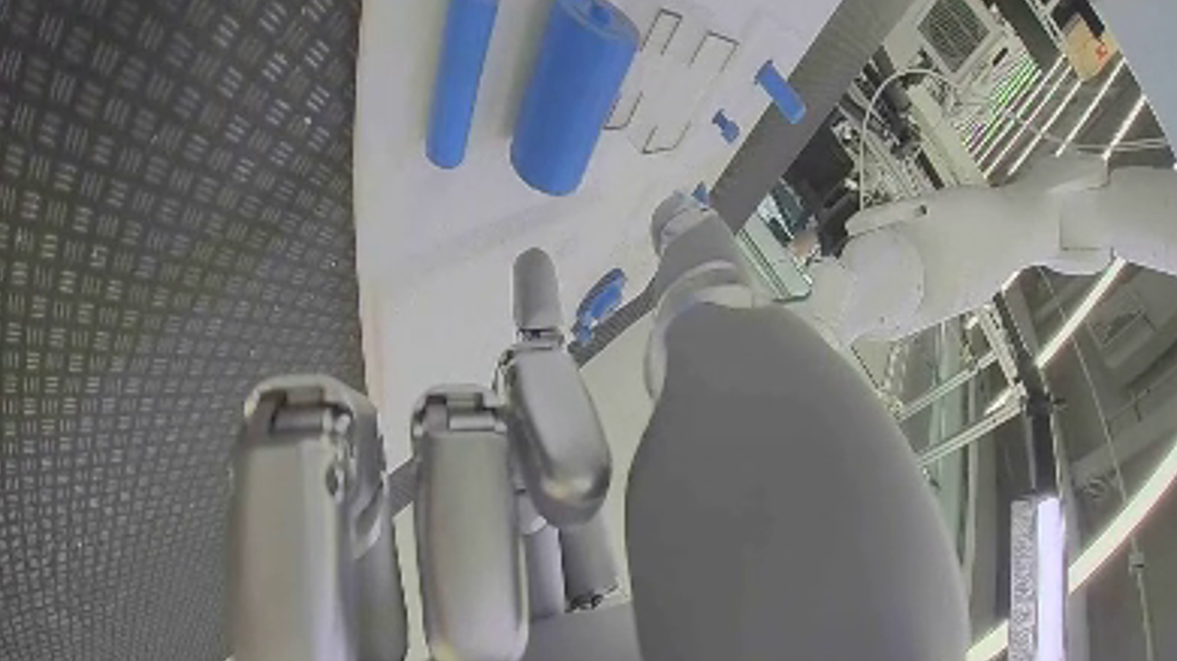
How long is the thick blue cylinder seen at (574, 86), measured along its longest visible side? Use cm. -> 6.2 cm
In this picture, how far from the camera is the thick blue cylinder seen at (574, 86)? Use cm. -> 12.6 cm
